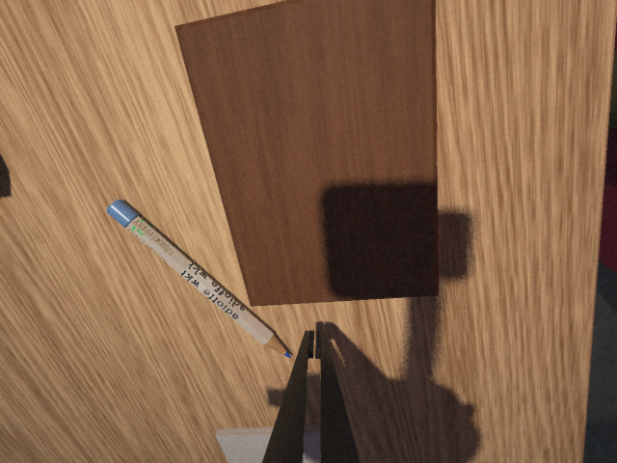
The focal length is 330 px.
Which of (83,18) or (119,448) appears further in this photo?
(119,448)

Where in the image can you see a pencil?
(194, 274)

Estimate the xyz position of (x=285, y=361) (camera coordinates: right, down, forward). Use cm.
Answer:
(-1.5, 8.5, 21.6)

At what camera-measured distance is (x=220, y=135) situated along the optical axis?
0.082m

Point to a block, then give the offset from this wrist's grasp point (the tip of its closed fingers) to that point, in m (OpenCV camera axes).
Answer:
(323, 145), offset (0.000, -0.075, -0.094)

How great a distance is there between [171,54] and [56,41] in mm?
56

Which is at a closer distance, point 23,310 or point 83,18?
point 83,18

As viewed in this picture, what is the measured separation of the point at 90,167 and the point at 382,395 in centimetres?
22.3

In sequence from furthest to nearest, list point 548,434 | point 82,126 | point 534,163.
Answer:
point 548,434 → point 82,126 → point 534,163

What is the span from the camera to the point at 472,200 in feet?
0.521

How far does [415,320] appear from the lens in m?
0.191

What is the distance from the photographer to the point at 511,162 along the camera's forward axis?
15.0 centimetres

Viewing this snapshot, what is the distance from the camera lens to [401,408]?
220mm

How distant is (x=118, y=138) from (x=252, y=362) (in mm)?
156

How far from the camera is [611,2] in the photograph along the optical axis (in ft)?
0.404

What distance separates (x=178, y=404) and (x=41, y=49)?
0.236 metres

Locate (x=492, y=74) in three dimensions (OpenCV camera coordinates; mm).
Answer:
(76, -65, 137)

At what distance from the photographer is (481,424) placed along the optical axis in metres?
0.216

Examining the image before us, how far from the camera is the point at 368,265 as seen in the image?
0.298ft
